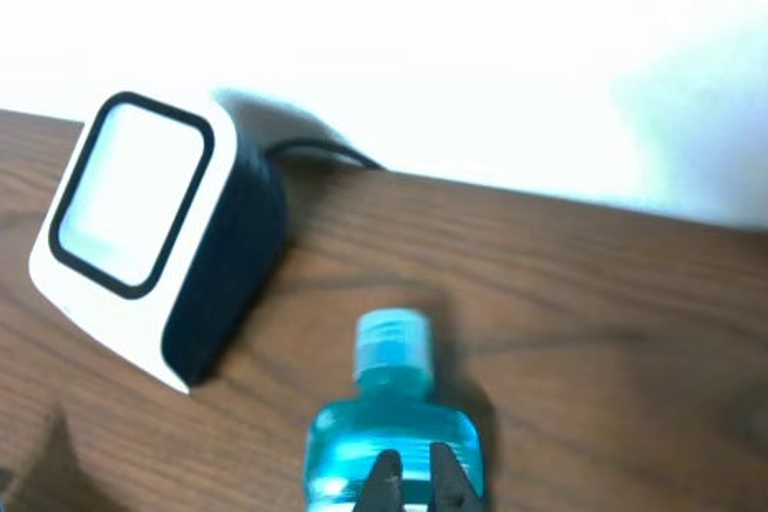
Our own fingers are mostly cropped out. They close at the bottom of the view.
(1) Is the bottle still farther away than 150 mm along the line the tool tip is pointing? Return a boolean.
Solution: false
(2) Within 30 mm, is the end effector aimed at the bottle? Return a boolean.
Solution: false
